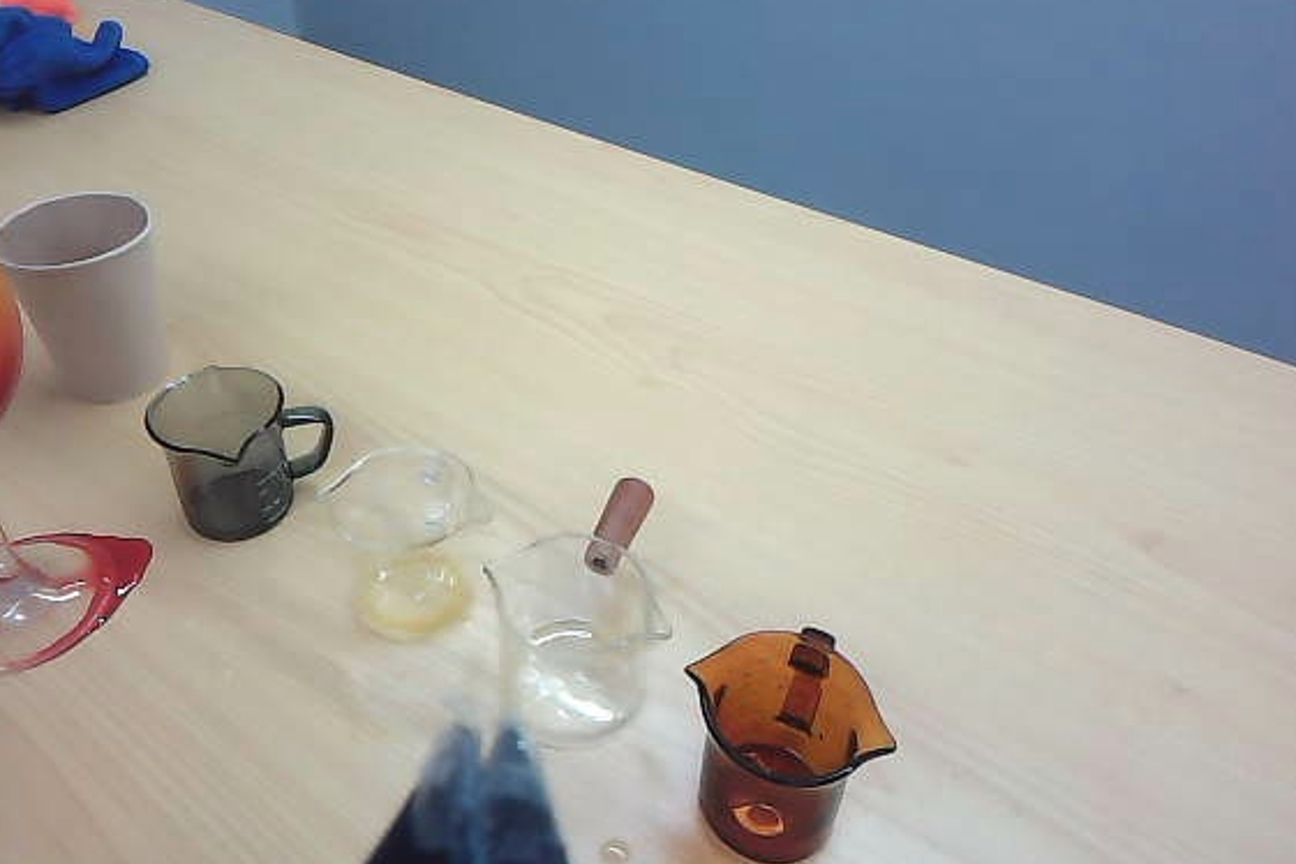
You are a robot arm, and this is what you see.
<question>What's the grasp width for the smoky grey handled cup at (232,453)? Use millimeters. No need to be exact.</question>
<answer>71 millimeters.</answer>
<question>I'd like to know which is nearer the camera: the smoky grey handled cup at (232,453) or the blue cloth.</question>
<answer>The smoky grey handled cup.</answer>
